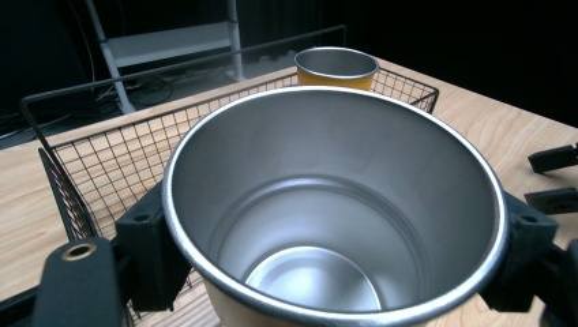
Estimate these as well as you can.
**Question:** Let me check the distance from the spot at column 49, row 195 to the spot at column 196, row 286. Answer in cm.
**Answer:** 20.1

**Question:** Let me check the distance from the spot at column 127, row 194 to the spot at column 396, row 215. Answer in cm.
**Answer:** 29.1

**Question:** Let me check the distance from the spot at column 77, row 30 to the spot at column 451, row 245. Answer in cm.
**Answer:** 207.0

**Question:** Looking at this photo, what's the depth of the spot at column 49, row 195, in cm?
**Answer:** 30.5

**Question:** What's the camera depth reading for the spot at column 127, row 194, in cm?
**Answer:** 30.6

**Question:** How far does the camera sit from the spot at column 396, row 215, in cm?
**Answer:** 9.9

